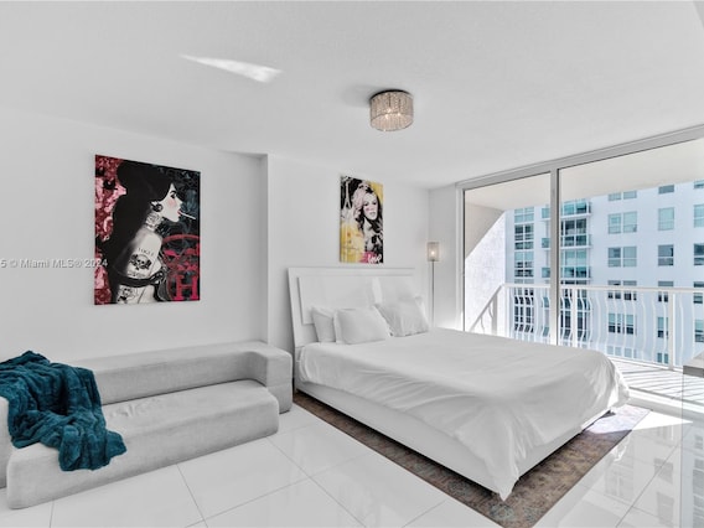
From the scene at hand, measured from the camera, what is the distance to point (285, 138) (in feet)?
11.2

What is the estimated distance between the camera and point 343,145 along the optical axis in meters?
3.64

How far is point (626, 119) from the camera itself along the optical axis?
302 cm

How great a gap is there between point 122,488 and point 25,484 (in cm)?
48

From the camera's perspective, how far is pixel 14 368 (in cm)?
255

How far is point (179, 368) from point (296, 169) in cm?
242

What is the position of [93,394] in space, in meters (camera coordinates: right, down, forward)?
(-1.86, 0.94, 2.59)

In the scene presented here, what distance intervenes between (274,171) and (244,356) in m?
1.98

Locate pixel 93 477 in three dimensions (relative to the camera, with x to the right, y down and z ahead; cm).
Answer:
(-156, 129, 217)

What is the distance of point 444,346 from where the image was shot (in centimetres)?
364

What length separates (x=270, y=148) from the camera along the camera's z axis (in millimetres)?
3704

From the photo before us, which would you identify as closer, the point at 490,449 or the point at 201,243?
the point at 490,449

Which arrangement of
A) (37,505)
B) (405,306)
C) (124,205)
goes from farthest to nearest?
1. (405,306)
2. (124,205)
3. (37,505)

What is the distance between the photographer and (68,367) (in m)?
2.59

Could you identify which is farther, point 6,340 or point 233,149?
point 233,149

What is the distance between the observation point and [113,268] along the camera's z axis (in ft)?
10.4

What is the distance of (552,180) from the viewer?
13.9ft

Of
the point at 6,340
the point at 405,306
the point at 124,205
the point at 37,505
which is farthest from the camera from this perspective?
the point at 405,306

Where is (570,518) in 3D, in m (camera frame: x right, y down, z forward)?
(1.19, 1.38, 2.00)

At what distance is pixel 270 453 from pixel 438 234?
391 cm

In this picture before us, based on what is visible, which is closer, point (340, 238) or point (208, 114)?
point (208, 114)

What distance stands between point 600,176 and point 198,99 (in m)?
4.32

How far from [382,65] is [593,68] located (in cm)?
129
